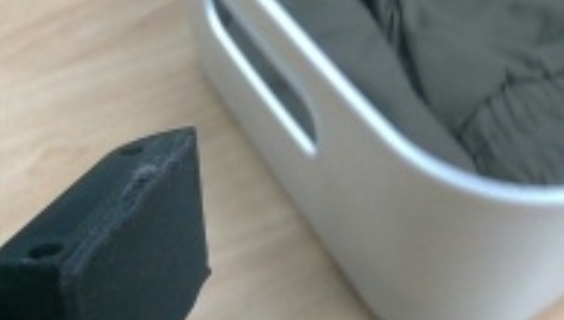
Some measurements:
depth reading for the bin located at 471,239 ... 133 mm
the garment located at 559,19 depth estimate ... 263 mm
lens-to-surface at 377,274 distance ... 178 mm
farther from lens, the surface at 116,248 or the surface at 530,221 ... the surface at 530,221
